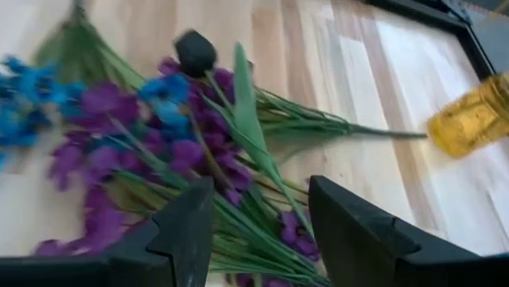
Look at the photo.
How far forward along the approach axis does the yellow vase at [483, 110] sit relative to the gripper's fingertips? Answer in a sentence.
The gripper's remaining advance to be level with the yellow vase at [483, 110] is 0.242 m.
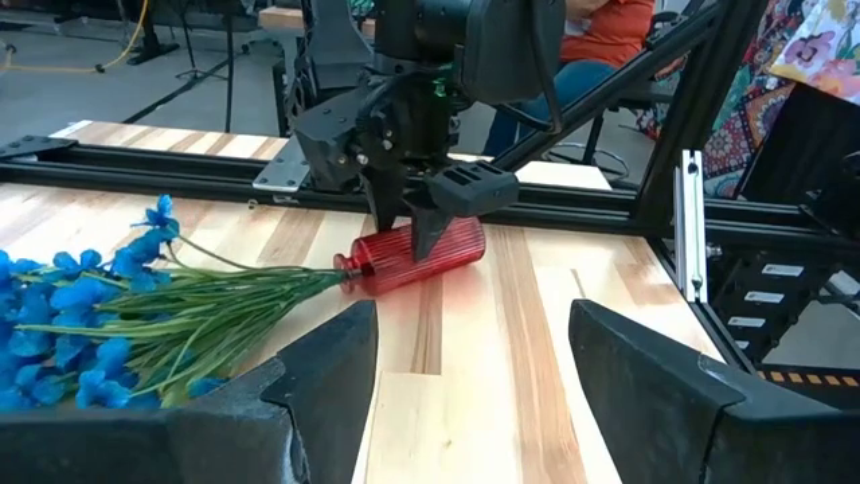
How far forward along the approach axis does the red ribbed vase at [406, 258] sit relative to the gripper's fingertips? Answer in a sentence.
The gripper's remaining advance to be level with the red ribbed vase at [406, 258] is 0.249 m.
